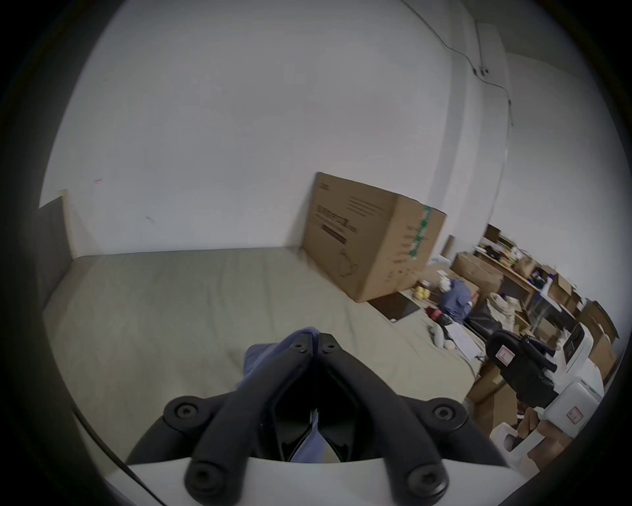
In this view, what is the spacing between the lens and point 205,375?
0.348 m

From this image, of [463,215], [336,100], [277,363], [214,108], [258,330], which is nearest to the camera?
[277,363]

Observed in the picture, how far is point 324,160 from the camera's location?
3.435ft

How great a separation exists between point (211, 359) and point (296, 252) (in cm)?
82.0

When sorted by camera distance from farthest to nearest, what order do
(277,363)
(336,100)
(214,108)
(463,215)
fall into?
(463,215)
(336,100)
(214,108)
(277,363)

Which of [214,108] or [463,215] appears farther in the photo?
[463,215]

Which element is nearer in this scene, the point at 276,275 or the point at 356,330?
the point at 356,330

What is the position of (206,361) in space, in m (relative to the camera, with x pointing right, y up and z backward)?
(-0.290, -0.285, -0.384)

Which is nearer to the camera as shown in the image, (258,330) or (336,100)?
(258,330)

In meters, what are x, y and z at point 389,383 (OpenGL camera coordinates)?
(0.220, -0.390, -0.447)

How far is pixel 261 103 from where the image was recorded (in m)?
0.712

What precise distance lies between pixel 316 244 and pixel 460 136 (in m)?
2.068

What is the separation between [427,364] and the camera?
52.2 centimetres

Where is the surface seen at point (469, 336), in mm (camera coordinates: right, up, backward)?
(760, -413, -660)

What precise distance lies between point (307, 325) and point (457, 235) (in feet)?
8.597

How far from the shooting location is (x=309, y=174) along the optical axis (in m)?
1.048

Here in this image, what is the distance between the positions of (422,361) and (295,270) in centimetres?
70.7

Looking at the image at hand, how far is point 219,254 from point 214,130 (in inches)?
24.73

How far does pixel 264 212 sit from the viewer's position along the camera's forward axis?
40.22 inches

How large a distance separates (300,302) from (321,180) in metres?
0.700

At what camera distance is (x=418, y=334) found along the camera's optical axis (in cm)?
67.1

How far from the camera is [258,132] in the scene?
0.787 m

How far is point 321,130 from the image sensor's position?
93.8 centimetres
